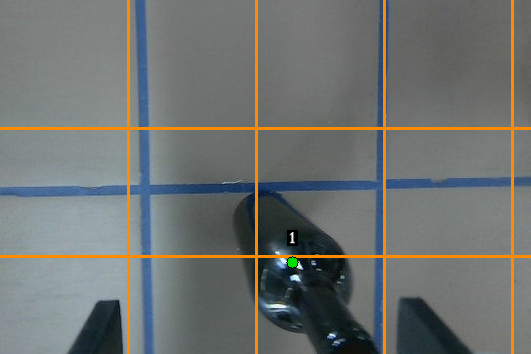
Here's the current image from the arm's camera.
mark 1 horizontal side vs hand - Right.
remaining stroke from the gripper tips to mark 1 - 12.8 cm.
